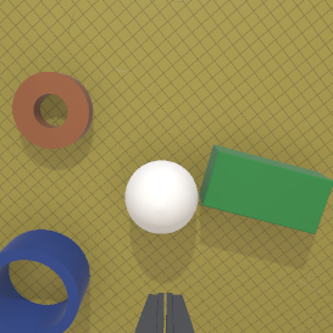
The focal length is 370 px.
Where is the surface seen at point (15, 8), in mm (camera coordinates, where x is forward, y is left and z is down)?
(345, 140, -146)

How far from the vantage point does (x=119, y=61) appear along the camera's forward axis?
13.94 inches

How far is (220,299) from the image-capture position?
40.5cm

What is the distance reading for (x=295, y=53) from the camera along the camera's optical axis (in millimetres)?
350

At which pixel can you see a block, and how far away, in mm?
[265,189], 336 mm

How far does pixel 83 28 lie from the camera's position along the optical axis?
34.8 cm

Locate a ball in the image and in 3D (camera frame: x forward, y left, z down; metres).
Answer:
(161, 197), at (0.312, 0.004, 0.025)

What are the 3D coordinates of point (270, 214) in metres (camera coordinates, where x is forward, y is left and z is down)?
(0.341, -0.095, 0.043)

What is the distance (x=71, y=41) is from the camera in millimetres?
351

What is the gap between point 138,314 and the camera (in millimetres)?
409

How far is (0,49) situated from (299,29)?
0.281 metres

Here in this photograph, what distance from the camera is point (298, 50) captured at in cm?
35.0

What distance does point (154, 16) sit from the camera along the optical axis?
13.59 inches
